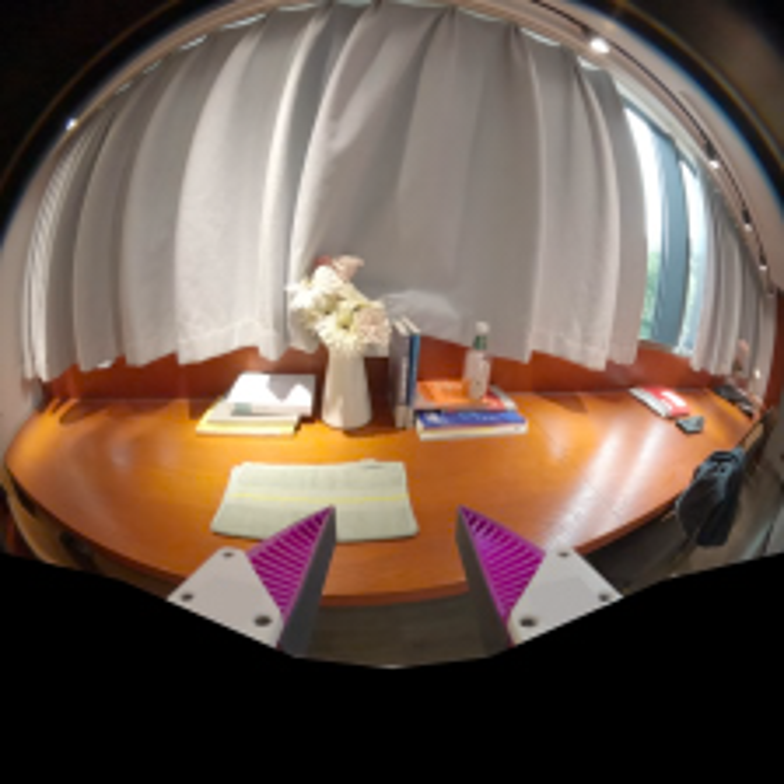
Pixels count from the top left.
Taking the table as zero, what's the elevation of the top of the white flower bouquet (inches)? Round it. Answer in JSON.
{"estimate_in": 15}
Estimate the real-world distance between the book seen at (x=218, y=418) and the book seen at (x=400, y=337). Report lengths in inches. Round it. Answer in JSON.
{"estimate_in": 20}
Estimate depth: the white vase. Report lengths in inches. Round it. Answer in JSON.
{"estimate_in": 28}
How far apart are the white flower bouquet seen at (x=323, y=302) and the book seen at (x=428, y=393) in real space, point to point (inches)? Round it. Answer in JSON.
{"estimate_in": 15}
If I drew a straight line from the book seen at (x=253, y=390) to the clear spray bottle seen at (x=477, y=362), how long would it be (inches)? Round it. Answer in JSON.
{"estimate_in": 23}
